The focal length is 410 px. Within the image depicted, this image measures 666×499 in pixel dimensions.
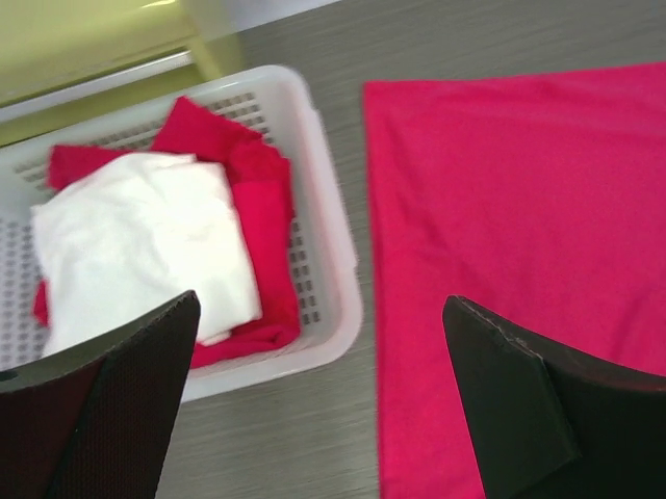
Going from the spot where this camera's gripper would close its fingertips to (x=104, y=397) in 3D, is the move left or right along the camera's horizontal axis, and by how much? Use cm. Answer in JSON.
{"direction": "left", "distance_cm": 4.5}

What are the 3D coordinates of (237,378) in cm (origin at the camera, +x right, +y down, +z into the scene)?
(-6.6, 8.8, 28.1)

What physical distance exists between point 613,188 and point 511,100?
13.5 centimetres

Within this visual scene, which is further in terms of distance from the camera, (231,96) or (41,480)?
(231,96)

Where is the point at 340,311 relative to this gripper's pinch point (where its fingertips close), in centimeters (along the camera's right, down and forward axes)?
(0.8, 2.4, 14.2)

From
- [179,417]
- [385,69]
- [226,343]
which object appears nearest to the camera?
[226,343]

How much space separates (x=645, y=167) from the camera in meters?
0.386

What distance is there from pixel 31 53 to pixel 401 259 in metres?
0.345

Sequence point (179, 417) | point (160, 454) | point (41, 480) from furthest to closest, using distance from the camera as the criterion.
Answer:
point (179, 417) → point (160, 454) → point (41, 480)

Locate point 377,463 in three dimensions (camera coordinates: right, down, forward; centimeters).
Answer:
(3.7, 18.0, 34.5)

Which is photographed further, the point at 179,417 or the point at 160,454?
the point at 179,417

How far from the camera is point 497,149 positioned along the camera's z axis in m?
0.415

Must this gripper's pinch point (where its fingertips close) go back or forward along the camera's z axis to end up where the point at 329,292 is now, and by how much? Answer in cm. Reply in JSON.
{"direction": "forward", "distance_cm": 19.4}

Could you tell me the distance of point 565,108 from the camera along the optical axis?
41.8 cm

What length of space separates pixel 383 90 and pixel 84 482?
0.453 m

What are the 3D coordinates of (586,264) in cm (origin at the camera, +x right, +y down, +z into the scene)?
(22.9, 1.2, 36.7)

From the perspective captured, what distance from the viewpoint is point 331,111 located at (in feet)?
1.518

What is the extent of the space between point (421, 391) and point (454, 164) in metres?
0.225

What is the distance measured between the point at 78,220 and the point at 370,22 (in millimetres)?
398

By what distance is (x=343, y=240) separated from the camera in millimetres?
303

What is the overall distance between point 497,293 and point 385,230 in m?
0.120

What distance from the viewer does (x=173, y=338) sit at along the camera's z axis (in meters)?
0.123

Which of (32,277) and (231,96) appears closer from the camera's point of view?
(231,96)

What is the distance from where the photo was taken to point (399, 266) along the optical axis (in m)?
0.393

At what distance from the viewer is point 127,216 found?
1.209 ft

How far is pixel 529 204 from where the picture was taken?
1.289 ft

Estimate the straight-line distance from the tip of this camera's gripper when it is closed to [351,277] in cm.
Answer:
14.5
